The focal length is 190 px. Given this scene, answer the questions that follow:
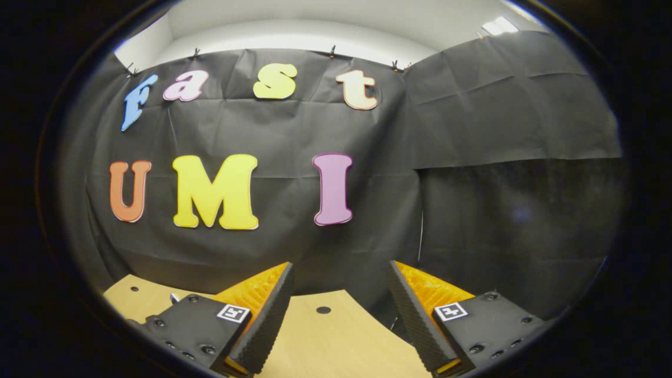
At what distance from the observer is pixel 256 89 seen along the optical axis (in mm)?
821

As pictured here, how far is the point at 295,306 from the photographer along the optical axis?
60.4 cm

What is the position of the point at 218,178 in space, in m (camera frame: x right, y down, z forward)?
(-0.489, -0.049, 0.676)

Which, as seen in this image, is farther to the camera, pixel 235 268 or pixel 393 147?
pixel 393 147

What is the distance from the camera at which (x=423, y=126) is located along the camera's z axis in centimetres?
89.2

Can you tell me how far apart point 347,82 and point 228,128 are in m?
0.723

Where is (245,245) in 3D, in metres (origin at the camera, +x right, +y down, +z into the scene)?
(-0.363, 0.258, 0.670)

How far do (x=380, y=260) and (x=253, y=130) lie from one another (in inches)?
36.29

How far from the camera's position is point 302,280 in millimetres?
734

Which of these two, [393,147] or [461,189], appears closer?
[461,189]

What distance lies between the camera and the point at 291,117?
33.40 inches

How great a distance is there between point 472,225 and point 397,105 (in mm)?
854

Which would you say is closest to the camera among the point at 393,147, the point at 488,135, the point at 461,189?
the point at 488,135

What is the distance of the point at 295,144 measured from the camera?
2.671 ft

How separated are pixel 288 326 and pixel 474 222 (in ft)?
2.745

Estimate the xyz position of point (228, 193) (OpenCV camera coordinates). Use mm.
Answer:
(-437, 22, 679)

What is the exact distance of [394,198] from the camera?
0.899m

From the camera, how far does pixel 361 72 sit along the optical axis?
99.6 centimetres

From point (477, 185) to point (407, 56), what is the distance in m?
1.344

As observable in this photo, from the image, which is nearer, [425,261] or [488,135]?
[488,135]

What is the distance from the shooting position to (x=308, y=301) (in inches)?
25.47

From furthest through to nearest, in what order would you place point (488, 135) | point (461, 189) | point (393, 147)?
point (393, 147) > point (461, 189) > point (488, 135)

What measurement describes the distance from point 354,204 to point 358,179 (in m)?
0.132
